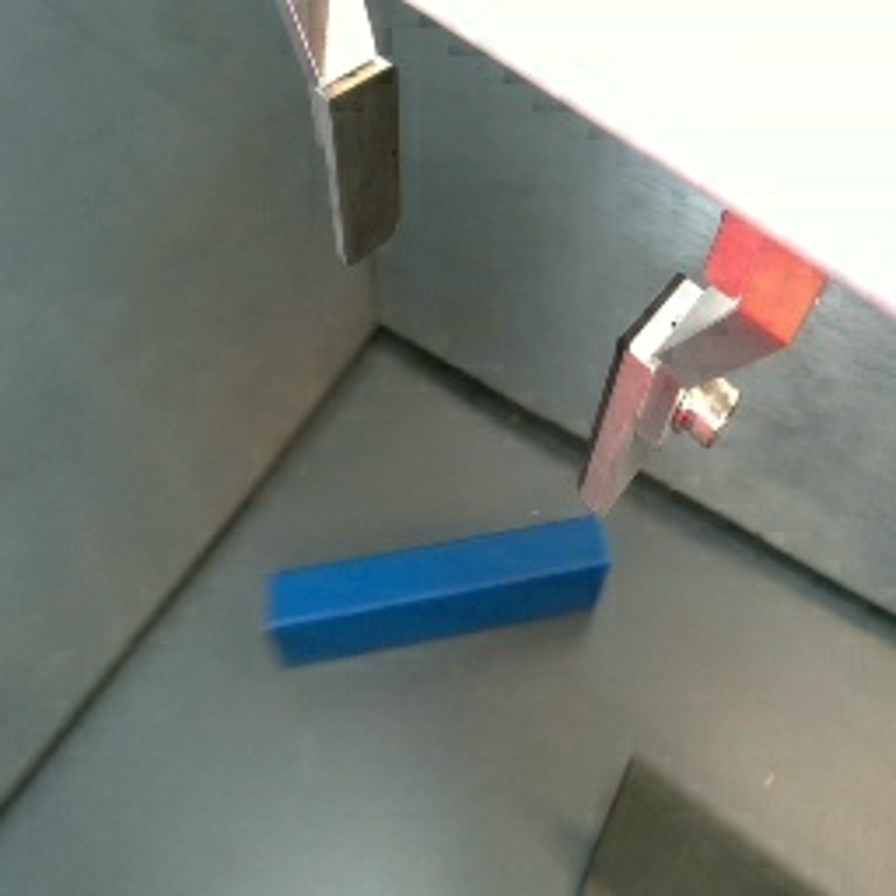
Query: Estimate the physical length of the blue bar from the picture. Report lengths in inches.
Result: Estimated 5.8 inches.
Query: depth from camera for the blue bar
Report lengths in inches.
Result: The blue bar sits about 9.2 inches away.
